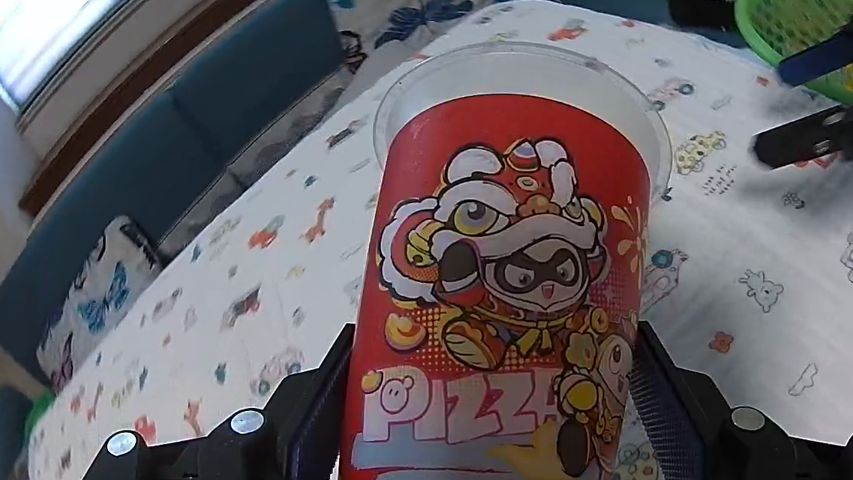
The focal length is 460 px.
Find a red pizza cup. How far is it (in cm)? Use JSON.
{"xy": [502, 346], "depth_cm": 8.0}
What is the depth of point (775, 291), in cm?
22.1
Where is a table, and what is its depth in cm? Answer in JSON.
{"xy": [831, 302], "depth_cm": 20.2}
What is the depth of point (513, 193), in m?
0.09
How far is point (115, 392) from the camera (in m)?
0.35
